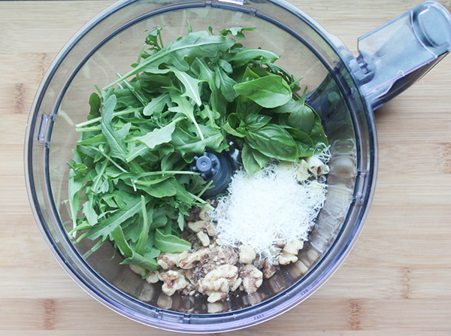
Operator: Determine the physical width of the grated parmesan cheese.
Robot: Width-wise, the grated parmesan cheese comes in at 8.1 centimeters.
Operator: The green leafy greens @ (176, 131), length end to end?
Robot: The longest measurement of the green leafy greens @ (176, 131) is around 18.2 centimeters.
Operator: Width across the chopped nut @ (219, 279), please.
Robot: The chopped nut @ (219, 279) is roughly 1.8 centimeters across.
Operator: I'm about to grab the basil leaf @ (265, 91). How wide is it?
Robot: The physical width of the basil leaf @ (265, 91) comes out to 2.0 centimeters.
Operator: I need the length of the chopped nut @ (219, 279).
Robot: The actual length of the chopped nut @ (219, 279) is close to 2.9 centimeters.
